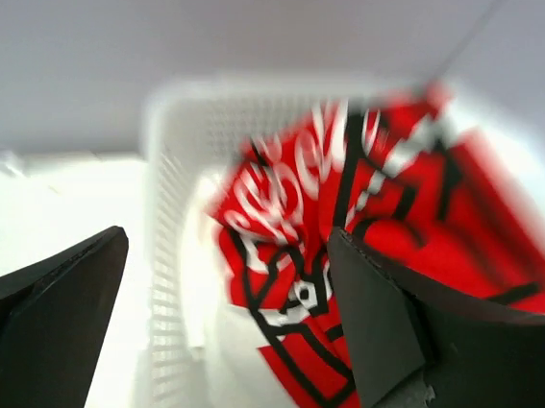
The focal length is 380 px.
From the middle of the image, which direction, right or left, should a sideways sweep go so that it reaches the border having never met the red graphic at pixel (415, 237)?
left
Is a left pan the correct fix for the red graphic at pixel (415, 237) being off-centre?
no
